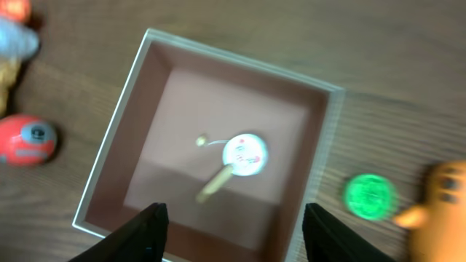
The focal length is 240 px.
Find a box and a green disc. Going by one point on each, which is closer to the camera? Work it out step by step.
Box: at (199, 90), depth: about 31.1 cm
Green disc: at (369, 191), depth: about 27.0 cm
Depths: 27.0 < 31.1
Closer to the camera: green disc
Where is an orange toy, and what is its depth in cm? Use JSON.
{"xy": [434, 218], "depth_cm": 25.4}
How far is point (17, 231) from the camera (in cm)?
29.8
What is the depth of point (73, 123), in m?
0.31
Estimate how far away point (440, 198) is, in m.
0.25
